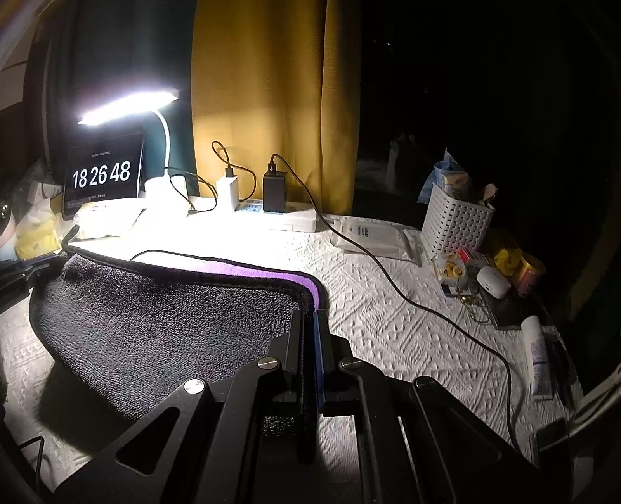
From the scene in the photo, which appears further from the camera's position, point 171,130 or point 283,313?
point 171,130

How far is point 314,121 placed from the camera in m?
0.360

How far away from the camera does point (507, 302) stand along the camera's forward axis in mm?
266

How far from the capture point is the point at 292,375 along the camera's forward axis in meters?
0.072

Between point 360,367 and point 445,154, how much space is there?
0.444 metres

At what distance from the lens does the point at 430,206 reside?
0.400 meters

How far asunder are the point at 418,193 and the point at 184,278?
43.4 centimetres

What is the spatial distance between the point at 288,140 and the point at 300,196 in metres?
0.114

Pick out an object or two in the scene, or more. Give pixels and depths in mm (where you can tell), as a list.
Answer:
- white textured tablecloth (388, 317): 267 mm
- white basket (454, 225): 332 mm
- black cable (407, 299)
- towel (163, 317): 143 mm

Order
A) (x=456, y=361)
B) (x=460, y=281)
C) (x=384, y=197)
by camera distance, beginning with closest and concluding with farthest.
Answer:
(x=456, y=361) < (x=460, y=281) < (x=384, y=197)

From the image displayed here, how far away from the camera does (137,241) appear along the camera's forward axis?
0.341m

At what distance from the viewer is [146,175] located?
1.414 feet

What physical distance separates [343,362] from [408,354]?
7.42 inches

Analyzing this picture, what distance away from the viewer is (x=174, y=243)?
0.351 m

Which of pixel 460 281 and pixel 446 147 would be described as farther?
pixel 446 147

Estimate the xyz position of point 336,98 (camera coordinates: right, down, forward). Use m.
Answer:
(0.046, -0.246, 0.321)

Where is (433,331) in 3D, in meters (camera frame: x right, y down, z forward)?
(0.151, 0.094, 0.247)

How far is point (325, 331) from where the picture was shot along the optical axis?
9.6 cm
